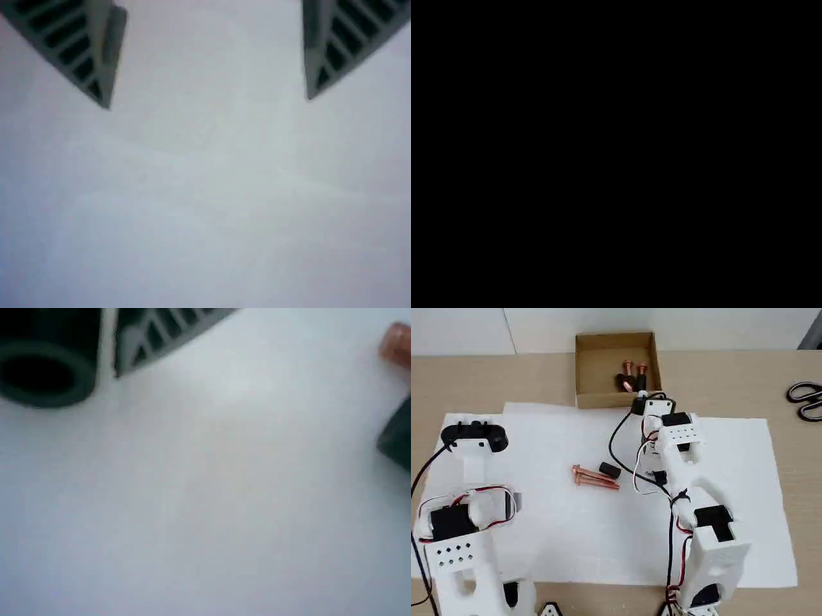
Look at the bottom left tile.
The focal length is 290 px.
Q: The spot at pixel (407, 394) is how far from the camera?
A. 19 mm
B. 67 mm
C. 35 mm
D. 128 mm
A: D
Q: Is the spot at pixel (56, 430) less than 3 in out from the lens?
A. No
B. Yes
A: A
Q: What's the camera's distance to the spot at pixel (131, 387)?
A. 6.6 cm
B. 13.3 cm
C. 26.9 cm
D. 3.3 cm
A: B
